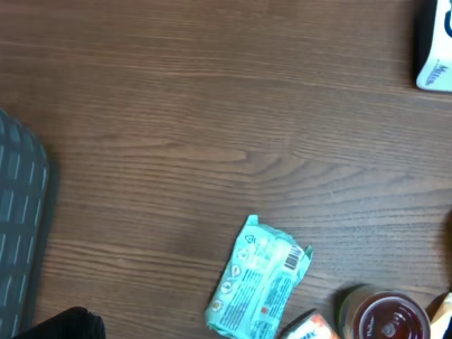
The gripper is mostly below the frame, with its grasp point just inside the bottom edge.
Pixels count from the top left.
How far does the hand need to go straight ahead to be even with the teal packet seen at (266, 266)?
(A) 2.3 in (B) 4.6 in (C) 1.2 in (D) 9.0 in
(D) 9.0 in
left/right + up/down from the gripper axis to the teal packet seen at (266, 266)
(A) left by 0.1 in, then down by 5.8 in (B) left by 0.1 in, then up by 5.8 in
(A) left by 0.1 in, then down by 5.8 in
